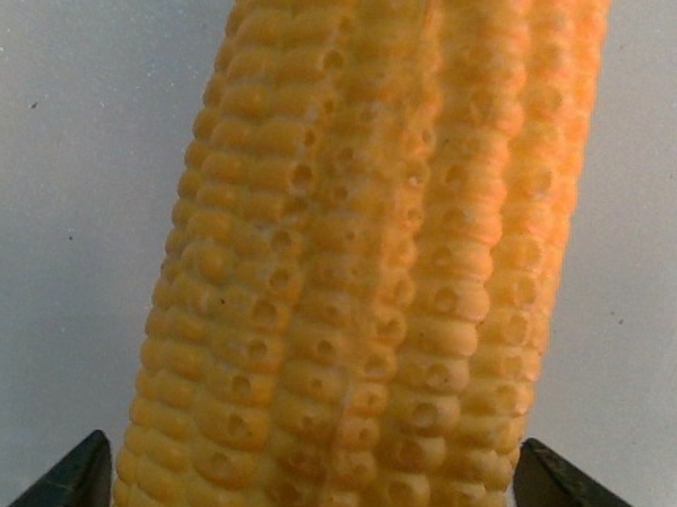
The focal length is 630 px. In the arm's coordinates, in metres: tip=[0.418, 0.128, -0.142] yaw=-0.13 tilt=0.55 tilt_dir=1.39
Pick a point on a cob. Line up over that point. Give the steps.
Cob: at (356, 326)
Going straight down, the gripper lands at: (311, 458)
Gap right in the image ≈ 0.000 m
Gap up in the image ≈ 0.020 m
Image right, in the arm's axes = (cos(yaw), sin(yaw)) = (cos(-0.13), sin(-0.13)) = (0.992, -0.130)
Image up, in the arm's axes = (-sin(yaw), cos(yaw)) = (0.130, 0.992)
Move = gap right × image right + gap up × image up = 0.000 × (0.992, -0.130) + 0.020 × (0.130, 0.992) = (0.003, 0.020) m
New position = tip + move = (0.418, 0.128) + (0.003, 0.020) = (0.421, 0.148) m
Distance to move = √(0.003² + 0.020²) = 0.02022 m
Lined up already (within 0.02 m)? 0.02022 ≥ 0.02, so no
